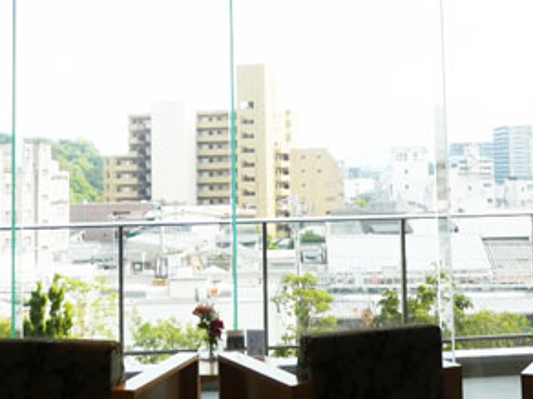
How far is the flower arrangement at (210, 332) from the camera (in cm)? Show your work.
Endpoints: (198, 304), (217, 350)
Real span ~ 24.1 cm
Span in pixels = sqrt((217 - 198)**2 + (350 - 304)**2) = 50 px
Focal length ~ 860 px
Depth = focal length * real span / span in pixels = 860 * 24.1 / 50 = 414.5 cm
